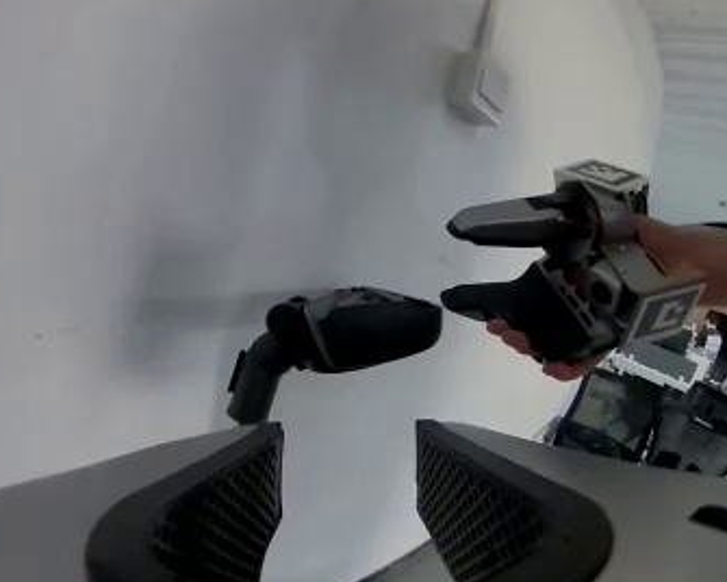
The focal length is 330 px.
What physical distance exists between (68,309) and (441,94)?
1.681ft

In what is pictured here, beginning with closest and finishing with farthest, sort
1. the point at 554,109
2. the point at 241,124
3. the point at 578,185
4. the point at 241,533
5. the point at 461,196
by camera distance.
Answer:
the point at 241,533, the point at 578,185, the point at 241,124, the point at 461,196, the point at 554,109

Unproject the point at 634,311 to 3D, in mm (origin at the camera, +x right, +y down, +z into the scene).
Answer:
(184, 17, 189)

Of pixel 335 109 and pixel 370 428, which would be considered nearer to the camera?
pixel 335 109

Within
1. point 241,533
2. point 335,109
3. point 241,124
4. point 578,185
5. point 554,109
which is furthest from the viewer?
point 554,109

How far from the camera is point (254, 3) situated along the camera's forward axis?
0.775 feet

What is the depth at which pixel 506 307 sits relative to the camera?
0.864 ft

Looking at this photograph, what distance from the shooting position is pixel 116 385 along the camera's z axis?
0.933ft

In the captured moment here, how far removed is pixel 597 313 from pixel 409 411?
476mm

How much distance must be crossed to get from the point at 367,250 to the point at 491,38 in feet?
1.35

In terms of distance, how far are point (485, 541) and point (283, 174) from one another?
0.33m

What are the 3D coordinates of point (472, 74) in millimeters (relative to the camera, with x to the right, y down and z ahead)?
(155, -300, 391)

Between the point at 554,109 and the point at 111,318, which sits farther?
the point at 554,109

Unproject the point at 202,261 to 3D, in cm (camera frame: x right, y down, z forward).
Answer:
(-15.9, -2.7, 30.2)

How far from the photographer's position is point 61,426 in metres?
0.26

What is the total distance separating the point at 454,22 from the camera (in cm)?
37.8

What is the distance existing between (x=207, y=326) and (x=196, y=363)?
0.150 ft

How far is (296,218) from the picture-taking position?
1.140 feet

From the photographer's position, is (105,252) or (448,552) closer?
(448,552)

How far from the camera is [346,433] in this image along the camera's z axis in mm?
537

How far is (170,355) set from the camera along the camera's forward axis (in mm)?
312

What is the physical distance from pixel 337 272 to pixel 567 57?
75.8 cm

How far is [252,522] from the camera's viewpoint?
8.2cm
